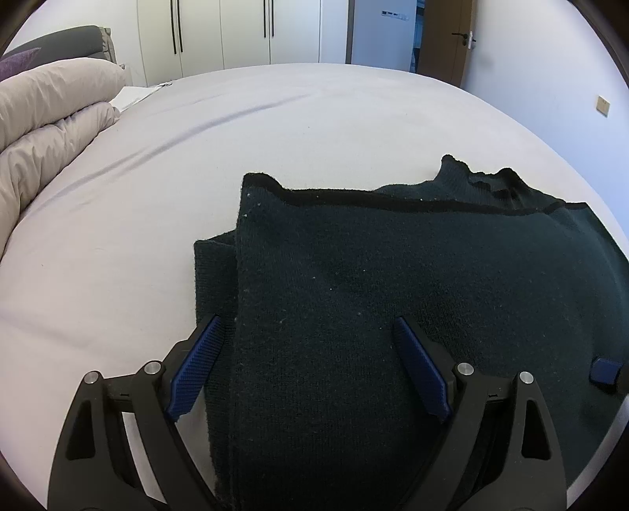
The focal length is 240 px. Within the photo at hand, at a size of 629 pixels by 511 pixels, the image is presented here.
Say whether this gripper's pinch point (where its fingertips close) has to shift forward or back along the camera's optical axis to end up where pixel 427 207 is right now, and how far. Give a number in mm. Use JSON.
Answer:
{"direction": "forward", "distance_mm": 30}

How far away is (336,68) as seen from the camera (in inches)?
29.06

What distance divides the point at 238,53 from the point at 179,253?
2.242m

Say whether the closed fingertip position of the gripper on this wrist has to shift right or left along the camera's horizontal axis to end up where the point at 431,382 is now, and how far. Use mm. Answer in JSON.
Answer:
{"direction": "right", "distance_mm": 40}

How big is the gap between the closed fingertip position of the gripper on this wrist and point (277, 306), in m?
0.039

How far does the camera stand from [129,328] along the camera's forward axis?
107 mm

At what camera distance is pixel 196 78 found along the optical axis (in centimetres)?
83.3

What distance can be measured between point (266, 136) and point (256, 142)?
18mm

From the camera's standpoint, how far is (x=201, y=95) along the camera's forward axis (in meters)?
0.472

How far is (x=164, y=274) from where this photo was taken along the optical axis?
0.436 ft

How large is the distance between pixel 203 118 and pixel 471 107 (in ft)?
2.238

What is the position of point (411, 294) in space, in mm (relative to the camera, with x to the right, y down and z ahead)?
(49, 19, 109)

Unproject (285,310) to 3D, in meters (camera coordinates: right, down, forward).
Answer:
(-0.010, 0.022, 0.096)

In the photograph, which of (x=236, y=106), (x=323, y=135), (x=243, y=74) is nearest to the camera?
(x=323, y=135)

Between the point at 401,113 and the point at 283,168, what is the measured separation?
0.276m

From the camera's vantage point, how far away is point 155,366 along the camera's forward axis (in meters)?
0.060

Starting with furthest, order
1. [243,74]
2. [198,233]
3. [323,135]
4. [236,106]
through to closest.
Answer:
[243,74]
[236,106]
[323,135]
[198,233]

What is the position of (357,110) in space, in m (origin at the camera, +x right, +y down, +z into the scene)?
(0.076, -0.229, 0.334)

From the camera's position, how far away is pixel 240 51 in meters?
1.476

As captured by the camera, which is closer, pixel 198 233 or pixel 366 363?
pixel 366 363

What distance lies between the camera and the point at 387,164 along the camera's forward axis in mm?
216

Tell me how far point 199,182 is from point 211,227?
6.6cm

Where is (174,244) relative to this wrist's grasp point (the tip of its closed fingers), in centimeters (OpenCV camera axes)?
(-9.3, -4.2, 1.9)

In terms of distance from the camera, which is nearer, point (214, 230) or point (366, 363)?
point (366, 363)

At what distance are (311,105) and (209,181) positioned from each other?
24.9 centimetres

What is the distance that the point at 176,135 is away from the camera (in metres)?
0.288

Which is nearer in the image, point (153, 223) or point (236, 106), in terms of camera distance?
point (153, 223)
